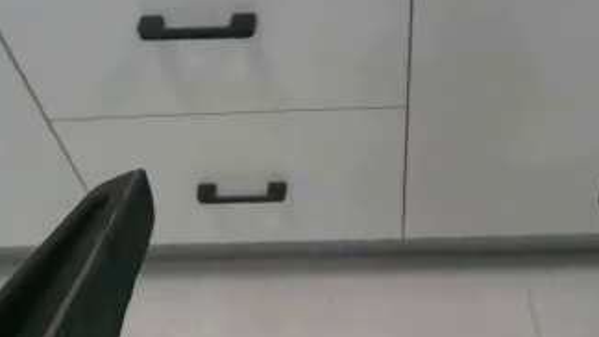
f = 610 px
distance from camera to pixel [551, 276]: 0.824 m
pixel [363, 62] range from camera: 0.573 m
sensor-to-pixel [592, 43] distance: 0.545 m
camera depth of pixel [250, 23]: 0.537 m
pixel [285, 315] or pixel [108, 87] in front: pixel [108, 87]
